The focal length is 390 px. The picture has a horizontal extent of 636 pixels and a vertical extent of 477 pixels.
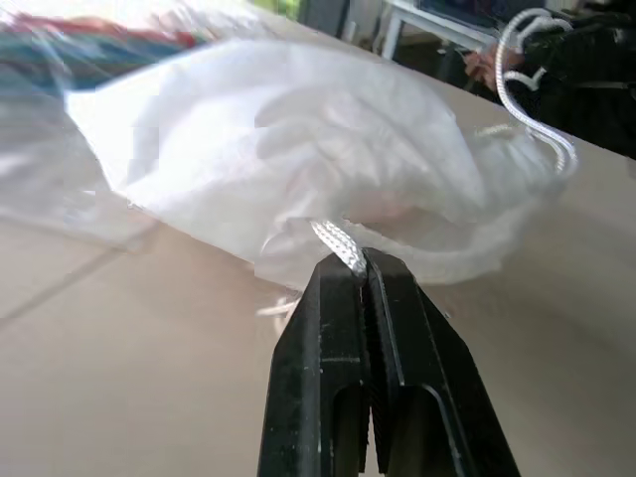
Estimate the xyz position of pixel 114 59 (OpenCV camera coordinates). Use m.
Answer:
(-0.139, -0.124, 0.267)

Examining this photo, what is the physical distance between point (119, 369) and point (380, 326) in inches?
4.76

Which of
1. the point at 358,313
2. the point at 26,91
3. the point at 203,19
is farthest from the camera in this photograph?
the point at 203,19

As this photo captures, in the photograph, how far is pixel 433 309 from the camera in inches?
2.74

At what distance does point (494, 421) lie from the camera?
5.6 centimetres

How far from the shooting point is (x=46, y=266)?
172 millimetres

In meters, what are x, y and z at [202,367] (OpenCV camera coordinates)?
(-0.045, 0.049, 0.153)

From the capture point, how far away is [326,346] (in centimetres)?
6.1

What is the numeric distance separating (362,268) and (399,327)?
0.019 metres

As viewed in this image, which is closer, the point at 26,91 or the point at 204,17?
the point at 26,91

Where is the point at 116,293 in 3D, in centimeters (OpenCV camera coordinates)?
(-8.8, 2.3, 17.1)

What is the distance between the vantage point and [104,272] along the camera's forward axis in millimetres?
177

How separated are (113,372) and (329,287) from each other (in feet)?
0.369

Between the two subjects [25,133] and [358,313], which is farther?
[25,133]

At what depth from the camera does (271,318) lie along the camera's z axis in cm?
17.3

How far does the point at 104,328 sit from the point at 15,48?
191 mm

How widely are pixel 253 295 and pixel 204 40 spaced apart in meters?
0.251

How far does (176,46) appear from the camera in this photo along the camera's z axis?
11.74 inches

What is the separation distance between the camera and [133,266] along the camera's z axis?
0.599 feet

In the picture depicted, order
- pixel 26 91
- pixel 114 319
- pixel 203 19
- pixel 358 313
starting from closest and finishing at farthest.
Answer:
pixel 358 313
pixel 114 319
pixel 26 91
pixel 203 19

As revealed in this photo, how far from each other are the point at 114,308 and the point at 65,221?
0.059 metres

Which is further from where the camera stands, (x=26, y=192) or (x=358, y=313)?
(x=26, y=192)

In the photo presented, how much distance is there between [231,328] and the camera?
0.167 m
